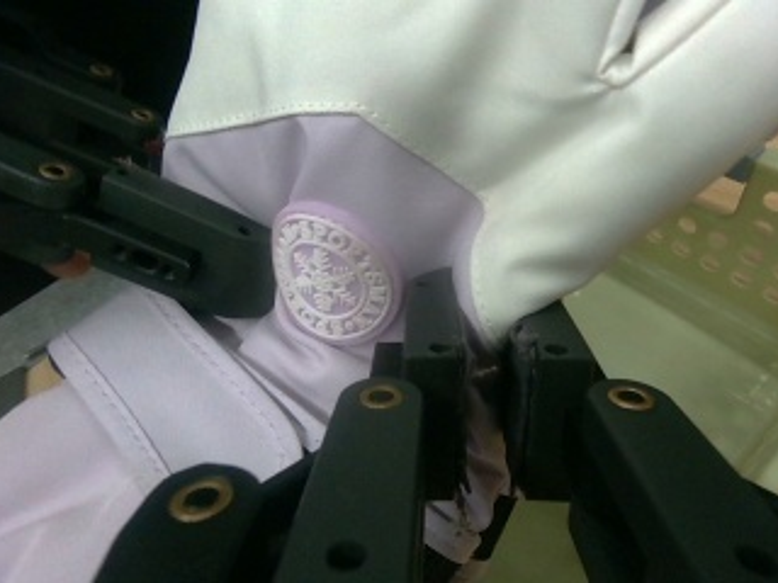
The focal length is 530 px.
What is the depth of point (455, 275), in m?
0.096
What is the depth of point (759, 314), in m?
0.243
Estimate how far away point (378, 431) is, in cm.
6.3
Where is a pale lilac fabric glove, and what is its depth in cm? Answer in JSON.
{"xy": [475, 139], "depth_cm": 8.6}
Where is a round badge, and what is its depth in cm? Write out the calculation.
Pixel: (334, 273)
Edge pixels: (275, 223), (380, 328)
Apparent size = √((380 − 275)² + (328 − 223)²) = 148 px
Real size ≈ 2.8 cm
Depth = focal length × real size / apparent size = 530 × 2.8 / 148 = 10.0 cm
